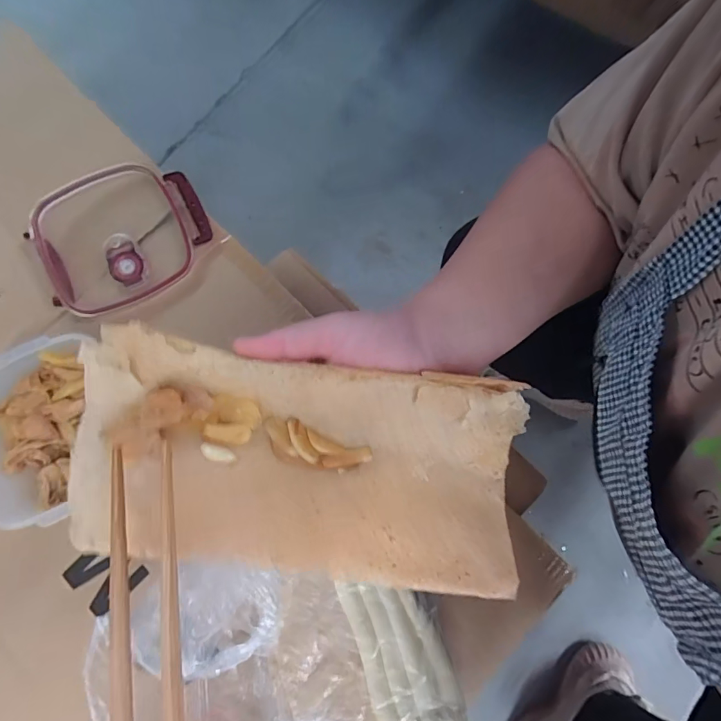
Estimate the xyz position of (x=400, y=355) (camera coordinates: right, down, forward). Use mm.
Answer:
(24, -3, 262)

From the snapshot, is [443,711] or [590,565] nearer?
[443,711]

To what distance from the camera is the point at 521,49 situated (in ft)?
3.15

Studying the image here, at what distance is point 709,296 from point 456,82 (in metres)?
0.98

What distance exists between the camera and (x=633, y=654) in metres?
0.72

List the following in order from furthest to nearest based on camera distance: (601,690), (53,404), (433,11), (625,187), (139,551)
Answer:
(433,11), (601,690), (53,404), (625,187), (139,551)

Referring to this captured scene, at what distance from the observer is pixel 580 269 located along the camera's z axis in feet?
1.03

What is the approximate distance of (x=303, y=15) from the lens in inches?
43.15

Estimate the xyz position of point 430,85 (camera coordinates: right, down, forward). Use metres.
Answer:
(0.161, -0.628, 1.008)

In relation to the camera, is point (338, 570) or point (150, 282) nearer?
point (338, 570)

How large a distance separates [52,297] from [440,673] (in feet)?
1.78

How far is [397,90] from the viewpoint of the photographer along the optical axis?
3.280ft

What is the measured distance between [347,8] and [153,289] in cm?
92.7

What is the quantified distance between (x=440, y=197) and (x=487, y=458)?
76.4 centimetres

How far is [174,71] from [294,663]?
4.834 ft

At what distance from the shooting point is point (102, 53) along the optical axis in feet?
3.76

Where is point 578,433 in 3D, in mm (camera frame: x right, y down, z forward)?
(412, 139, 833)

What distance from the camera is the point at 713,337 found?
0.22 meters

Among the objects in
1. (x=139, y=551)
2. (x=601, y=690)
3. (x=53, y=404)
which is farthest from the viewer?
(x=601, y=690)

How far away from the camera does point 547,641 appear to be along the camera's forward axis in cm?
75.1

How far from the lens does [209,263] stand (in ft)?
1.63

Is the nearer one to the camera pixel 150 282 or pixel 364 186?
pixel 150 282

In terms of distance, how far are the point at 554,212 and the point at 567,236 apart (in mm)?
21
